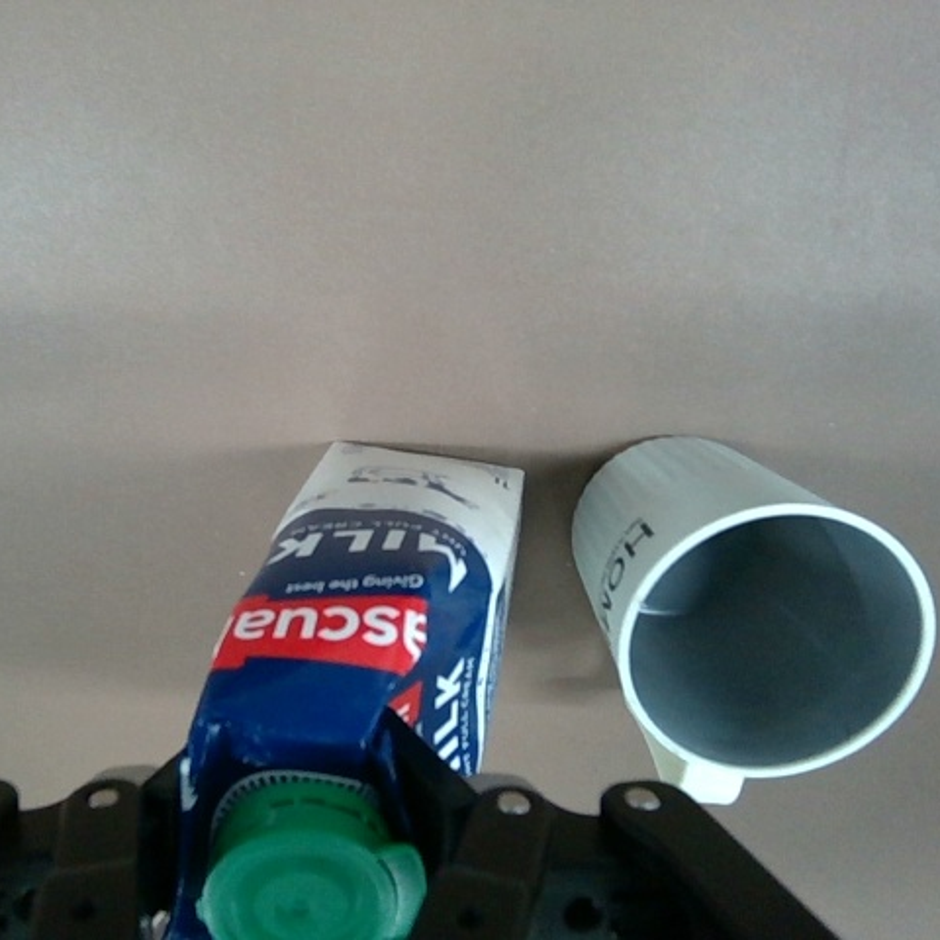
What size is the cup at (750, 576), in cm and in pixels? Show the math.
Actual size: about 10.8 cm
Edges: (697, 440), (824, 764)
Apparent size = sqrt((824 - 697)^2 + (764 - 440)^2) = 348 px
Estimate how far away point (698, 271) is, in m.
0.270
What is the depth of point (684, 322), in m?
0.276
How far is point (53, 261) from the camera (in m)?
0.291
